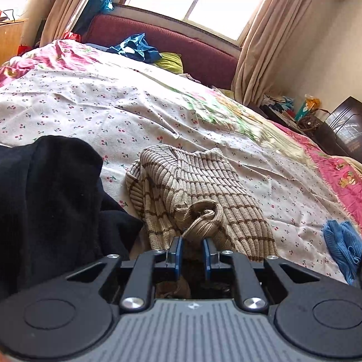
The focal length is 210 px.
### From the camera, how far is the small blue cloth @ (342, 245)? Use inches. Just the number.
15.8

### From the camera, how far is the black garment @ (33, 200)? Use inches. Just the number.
5.5

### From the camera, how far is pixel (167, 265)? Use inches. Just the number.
3.9

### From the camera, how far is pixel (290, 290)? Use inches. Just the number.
2.3

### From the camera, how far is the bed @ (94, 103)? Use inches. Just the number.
16.9

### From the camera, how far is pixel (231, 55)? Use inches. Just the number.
78.0

